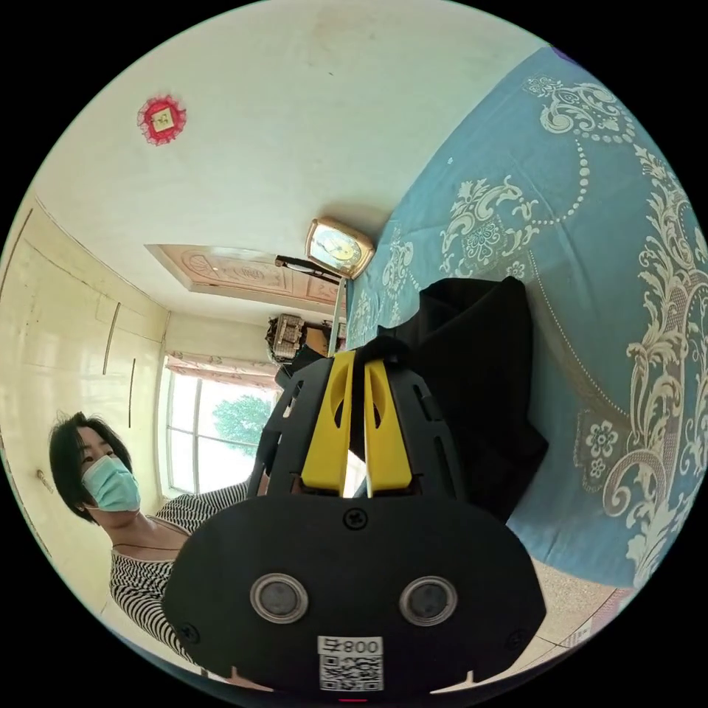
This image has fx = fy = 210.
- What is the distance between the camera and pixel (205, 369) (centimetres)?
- about 303.2 cm
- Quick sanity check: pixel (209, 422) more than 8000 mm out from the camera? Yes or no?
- no
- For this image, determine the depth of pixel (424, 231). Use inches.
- about 22.0 in
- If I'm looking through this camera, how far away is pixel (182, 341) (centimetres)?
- about 296.3 cm
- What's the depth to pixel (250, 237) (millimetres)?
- about 1142 mm
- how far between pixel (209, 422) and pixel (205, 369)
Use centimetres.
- about 100.4 cm
